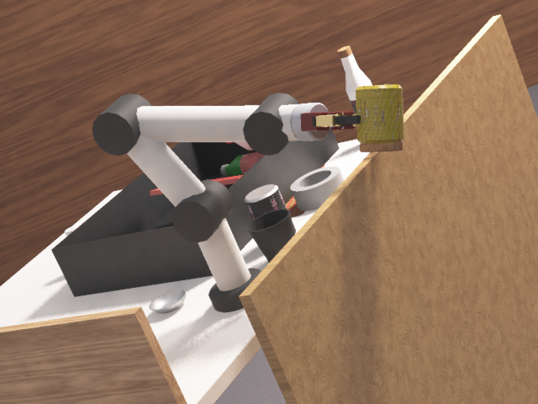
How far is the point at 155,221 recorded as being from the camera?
3169mm

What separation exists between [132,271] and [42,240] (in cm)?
281.3

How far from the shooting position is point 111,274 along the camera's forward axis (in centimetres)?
282.9

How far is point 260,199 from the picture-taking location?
105.09 inches

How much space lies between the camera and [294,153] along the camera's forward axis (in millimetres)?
2986

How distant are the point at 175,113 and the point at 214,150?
91.0cm

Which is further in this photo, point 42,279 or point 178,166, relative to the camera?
point 42,279

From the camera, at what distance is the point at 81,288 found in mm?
2892

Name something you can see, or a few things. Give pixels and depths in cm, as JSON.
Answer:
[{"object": "bowl", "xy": [168, 301], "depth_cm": 264.0}]

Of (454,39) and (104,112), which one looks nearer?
(104,112)

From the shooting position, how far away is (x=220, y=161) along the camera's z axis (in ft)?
10.900

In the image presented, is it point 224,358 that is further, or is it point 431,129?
point 431,129

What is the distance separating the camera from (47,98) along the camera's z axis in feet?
17.539

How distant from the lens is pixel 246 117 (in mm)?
2392

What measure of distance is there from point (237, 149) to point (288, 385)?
135.2 cm

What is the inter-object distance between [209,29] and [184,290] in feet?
9.193

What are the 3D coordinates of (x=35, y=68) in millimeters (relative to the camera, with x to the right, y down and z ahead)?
(-932, -533, 5306)

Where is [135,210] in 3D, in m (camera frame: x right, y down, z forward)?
(-0.313, 0.021, 3.115)
